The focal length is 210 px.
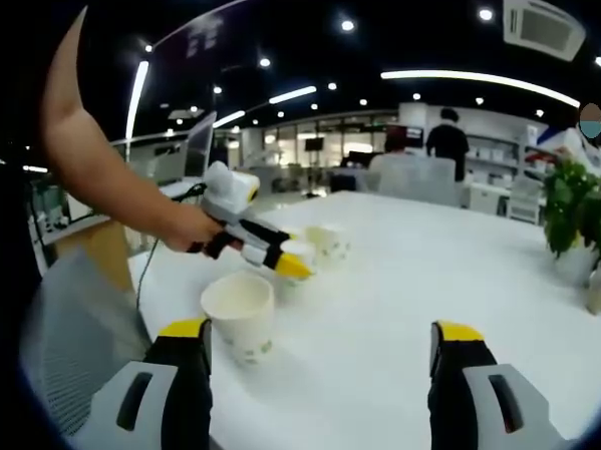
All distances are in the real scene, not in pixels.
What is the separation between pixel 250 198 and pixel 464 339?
293mm

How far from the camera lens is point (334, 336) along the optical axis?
245 mm

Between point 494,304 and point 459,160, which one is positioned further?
point 459,160

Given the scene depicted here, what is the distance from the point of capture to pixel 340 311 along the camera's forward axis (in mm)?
292

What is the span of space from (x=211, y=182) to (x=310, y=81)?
15.659ft

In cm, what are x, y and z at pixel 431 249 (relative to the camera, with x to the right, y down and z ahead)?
(33.6, 6.1, 47.0)

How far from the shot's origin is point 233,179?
0.28 metres

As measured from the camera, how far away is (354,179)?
4352 millimetres

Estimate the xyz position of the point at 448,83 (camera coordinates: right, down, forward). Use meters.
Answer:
(3.104, -3.124, 2.974)

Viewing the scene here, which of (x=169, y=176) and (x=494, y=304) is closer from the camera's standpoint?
(x=494, y=304)

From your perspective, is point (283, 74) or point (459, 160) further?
point (283, 74)

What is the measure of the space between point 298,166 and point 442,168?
17.104 ft

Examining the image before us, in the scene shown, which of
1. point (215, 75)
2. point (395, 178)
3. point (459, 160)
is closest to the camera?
point (215, 75)

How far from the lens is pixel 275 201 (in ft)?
16.84

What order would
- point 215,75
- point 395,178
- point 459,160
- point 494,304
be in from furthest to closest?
point 459,160, point 395,178, point 215,75, point 494,304

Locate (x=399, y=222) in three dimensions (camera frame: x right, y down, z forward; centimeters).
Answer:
(34.3, -0.8, 68.2)

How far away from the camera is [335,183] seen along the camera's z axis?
15.730 feet

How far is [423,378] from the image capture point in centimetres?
15.7

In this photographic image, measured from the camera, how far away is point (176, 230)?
273mm

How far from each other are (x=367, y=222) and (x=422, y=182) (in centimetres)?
60.2

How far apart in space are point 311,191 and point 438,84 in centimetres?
434.4

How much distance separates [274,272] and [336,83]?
4.71 metres

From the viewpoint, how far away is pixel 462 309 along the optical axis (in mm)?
246
